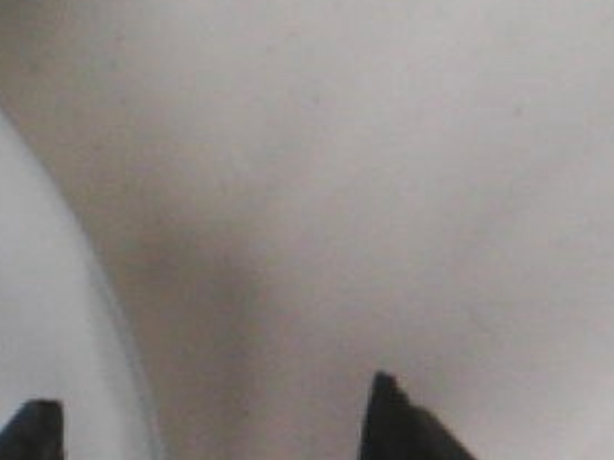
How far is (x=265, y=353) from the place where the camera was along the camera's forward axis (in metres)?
0.155

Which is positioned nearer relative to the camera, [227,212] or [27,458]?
[27,458]

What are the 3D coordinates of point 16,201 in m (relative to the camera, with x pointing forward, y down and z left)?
(0.140, -0.004, 0.038)

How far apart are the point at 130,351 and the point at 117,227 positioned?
0.056ft

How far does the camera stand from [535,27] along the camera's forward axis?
6.07 inches

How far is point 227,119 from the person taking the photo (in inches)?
5.82

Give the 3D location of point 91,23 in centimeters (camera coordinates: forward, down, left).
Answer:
(14.3, -2.8, 2.9)

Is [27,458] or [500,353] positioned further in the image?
[500,353]

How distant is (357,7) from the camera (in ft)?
0.489

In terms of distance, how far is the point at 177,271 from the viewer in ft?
0.492

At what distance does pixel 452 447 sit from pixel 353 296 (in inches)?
1.95

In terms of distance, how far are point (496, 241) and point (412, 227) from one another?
0.013 meters

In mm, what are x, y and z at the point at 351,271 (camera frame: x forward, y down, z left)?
(155, 6, -6)

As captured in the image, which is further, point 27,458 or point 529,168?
point 529,168

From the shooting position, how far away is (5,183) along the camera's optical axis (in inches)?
5.48

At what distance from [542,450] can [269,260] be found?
5.1 centimetres

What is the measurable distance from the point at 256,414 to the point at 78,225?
0.038 metres

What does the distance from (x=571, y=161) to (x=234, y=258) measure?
50 mm

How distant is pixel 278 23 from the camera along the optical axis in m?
0.147

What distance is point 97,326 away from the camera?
0.143 meters

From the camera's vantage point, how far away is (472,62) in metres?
0.153
